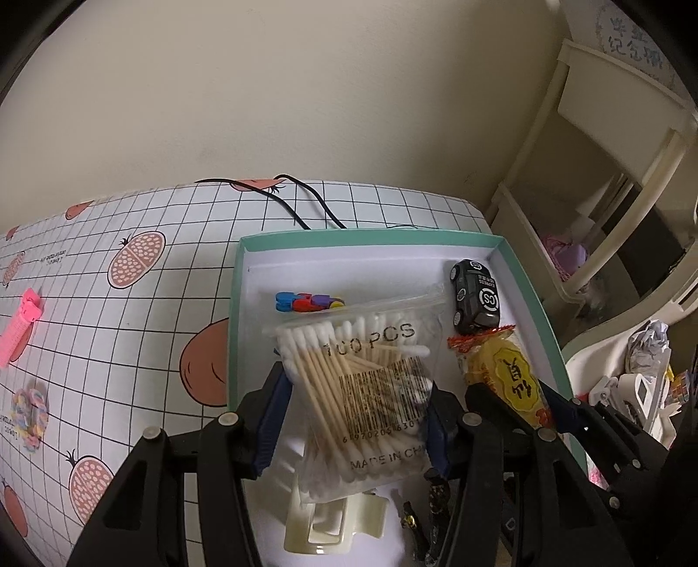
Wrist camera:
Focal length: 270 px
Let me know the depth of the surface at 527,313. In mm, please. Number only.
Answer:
191
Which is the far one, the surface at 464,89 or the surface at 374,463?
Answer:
surface at 464,89
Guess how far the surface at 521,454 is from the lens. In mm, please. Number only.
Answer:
60
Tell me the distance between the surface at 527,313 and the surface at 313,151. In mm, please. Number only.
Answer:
306
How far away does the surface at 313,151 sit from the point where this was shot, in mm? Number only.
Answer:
308
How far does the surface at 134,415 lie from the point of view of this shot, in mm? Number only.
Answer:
125
